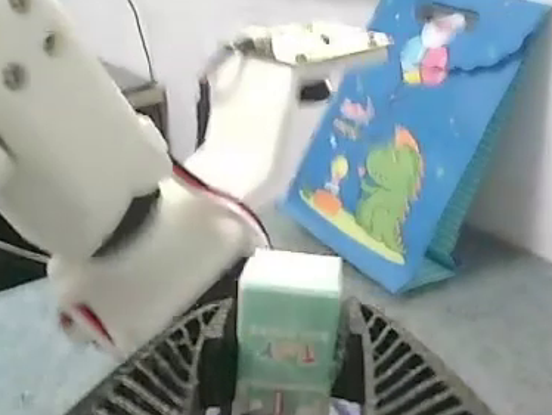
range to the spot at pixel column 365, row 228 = 605 mm
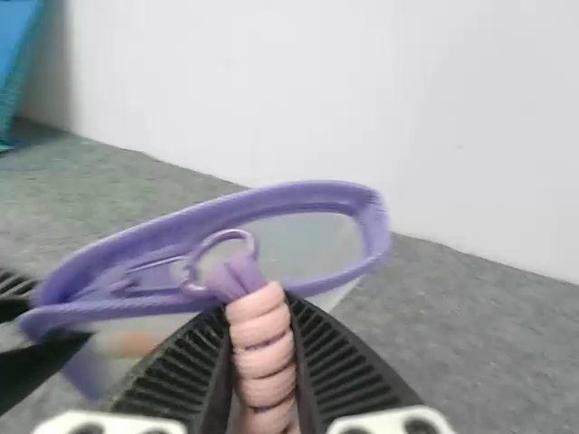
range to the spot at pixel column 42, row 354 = 134 mm
